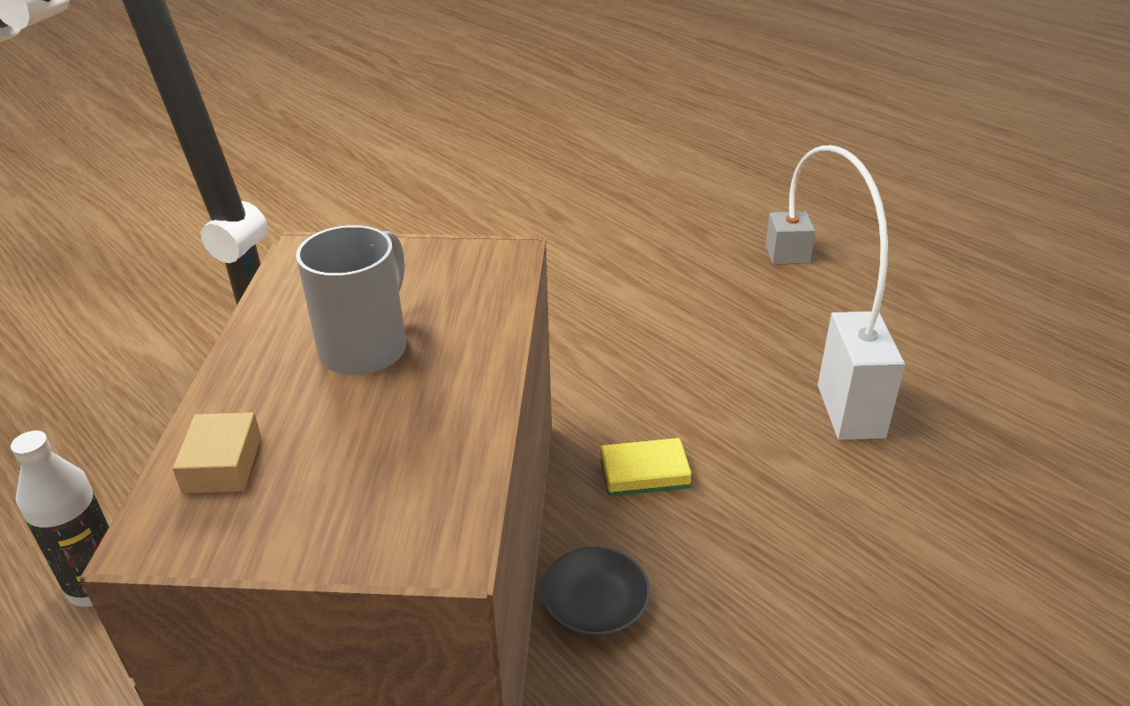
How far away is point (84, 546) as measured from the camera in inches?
36.92

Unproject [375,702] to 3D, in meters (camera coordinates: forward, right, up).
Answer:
(0.735, -0.145, -0.268)

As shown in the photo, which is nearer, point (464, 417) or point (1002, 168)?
point (464, 417)

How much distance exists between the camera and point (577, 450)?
115.3 cm

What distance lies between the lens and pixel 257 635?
27.20 inches

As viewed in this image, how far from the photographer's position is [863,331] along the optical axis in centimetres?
112.7

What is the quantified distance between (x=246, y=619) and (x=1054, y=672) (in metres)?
0.73

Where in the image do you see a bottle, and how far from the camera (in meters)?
(58,512), 0.902 meters

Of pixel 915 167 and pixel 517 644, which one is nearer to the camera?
pixel 517 644

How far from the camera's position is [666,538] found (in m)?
1.04

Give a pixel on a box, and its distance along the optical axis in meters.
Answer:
(217, 453), 0.724 meters

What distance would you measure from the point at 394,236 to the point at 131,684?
0.49 meters

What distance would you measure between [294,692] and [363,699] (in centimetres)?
5.3

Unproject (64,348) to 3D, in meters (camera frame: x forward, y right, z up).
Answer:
(1.329, -0.694, 0.007)

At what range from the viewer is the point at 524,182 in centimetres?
169.1

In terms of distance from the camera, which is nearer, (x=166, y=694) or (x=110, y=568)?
(x=110, y=568)

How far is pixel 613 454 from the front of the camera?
3.645ft

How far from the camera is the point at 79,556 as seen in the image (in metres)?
0.94

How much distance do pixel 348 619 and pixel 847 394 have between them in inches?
26.26
